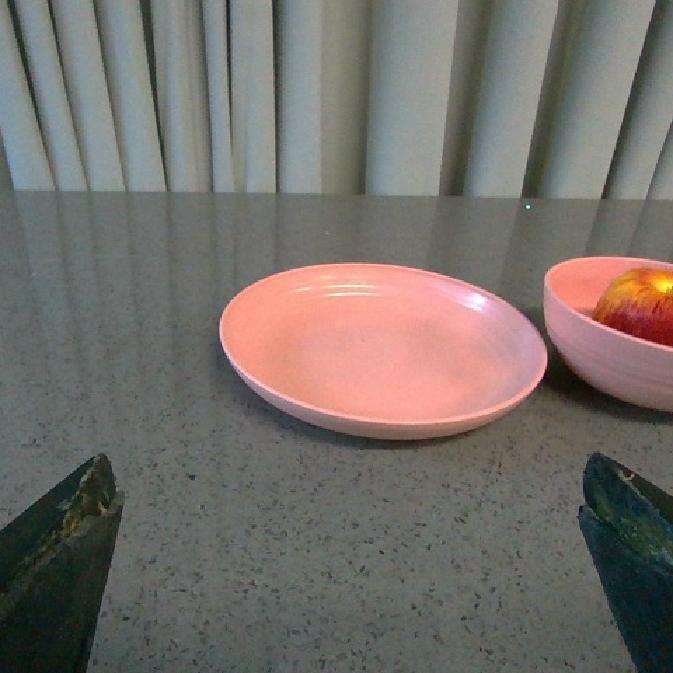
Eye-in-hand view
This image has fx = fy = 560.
Question for the scene: gripper goes 10 inches ahead in its facing direction — is the apple still beyond it? Answer in JSON.
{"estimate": false}

What's the distance from the claw tips to the bowl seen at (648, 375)? I need it in inches. Answer in JSON.
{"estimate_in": 10}

In the direction the gripper is pointing, how far off is the plate seen at (380, 351)? I need it in inches. Answer in JSON.
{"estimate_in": 9}

